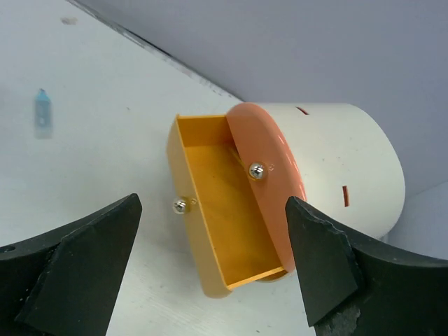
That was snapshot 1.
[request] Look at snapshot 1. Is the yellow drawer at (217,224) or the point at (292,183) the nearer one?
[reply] the point at (292,183)
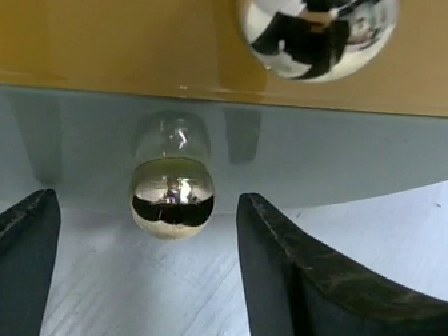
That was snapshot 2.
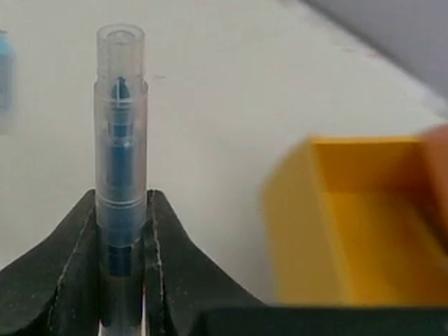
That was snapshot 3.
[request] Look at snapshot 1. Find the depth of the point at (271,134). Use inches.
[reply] 11.4in
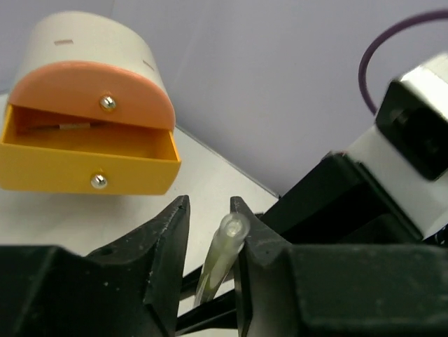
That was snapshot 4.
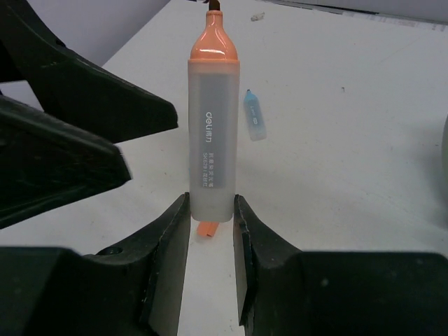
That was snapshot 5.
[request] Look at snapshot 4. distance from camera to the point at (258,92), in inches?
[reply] 27.1in
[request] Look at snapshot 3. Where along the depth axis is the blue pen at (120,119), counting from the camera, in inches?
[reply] 4.0in
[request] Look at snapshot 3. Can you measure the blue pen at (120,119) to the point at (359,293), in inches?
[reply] 11.9in
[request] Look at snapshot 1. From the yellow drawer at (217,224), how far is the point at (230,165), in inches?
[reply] 3.9in
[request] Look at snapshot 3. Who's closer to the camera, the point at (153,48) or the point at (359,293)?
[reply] the point at (359,293)
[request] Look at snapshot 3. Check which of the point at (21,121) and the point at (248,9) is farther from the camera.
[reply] the point at (248,9)
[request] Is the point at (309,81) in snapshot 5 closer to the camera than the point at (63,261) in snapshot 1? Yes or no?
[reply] no
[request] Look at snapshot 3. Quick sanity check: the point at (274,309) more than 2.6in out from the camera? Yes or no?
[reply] no
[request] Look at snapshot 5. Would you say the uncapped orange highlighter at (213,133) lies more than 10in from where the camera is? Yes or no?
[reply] no
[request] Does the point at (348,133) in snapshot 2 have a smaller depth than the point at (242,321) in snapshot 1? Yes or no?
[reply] yes
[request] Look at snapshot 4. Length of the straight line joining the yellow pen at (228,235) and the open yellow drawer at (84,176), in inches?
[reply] 12.9in
